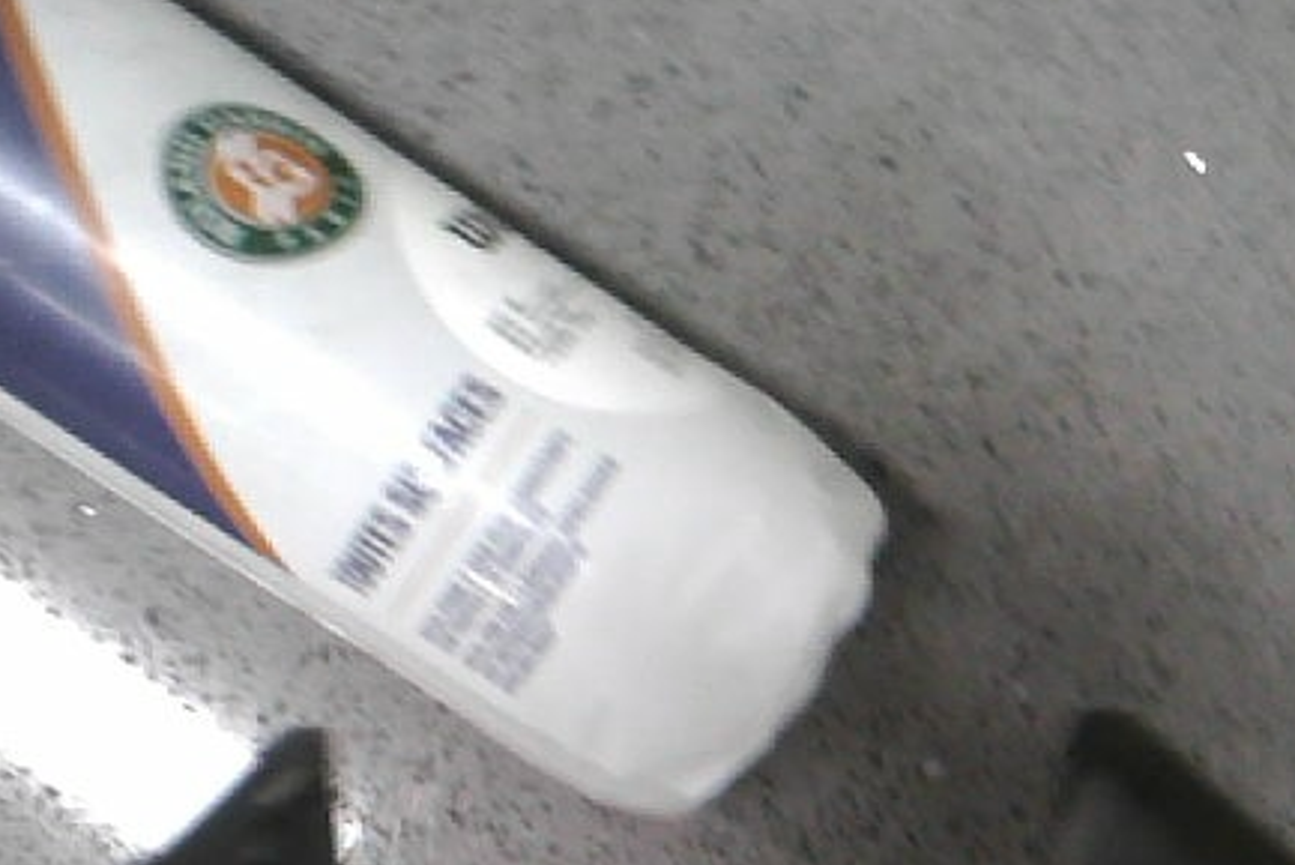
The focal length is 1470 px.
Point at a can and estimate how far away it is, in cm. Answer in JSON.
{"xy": [43, 181], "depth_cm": 21.0}
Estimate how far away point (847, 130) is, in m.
0.311
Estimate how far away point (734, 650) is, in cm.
22.6
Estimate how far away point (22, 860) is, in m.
0.273
